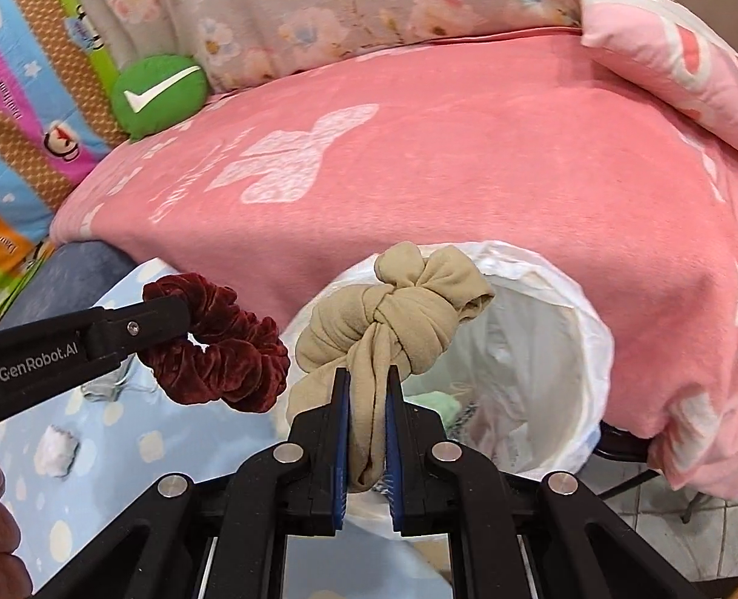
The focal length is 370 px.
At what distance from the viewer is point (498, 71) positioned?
0.537 metres

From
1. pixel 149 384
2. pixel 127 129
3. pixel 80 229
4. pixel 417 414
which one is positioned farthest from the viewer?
pixel 127 129

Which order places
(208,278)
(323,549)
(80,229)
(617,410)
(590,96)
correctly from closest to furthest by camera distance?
1. (323,549)
2. (617,410)
3. (590,96)
4. (208,278)
5. (80,229)

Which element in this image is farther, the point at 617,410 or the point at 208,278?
the point at 208,278

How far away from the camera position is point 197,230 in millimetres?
491

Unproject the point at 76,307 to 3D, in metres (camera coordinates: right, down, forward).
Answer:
(-0.663, 0.024, 0.662)

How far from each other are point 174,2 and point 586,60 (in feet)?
3.831

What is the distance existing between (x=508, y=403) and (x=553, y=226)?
0.229 meters

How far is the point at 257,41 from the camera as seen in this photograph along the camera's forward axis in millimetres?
898

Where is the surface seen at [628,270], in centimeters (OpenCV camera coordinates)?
(21.9, -2.3, 26.2)

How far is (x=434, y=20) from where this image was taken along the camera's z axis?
0.712 metres

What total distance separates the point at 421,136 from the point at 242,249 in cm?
27.7

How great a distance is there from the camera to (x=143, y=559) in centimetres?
4.5

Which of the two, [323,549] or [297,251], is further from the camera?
[297,251]

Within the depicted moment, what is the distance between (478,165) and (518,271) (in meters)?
0.145

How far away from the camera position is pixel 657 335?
0.273 m

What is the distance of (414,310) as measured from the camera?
130mm

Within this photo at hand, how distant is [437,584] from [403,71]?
2.628 ft

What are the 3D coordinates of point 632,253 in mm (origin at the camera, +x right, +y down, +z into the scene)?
(221, -37, 258)

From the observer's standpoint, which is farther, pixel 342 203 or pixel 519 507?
pixel 342 203

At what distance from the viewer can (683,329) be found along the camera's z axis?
0.818 feet

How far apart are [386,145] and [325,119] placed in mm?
193

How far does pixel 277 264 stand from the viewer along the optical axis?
46.0cm
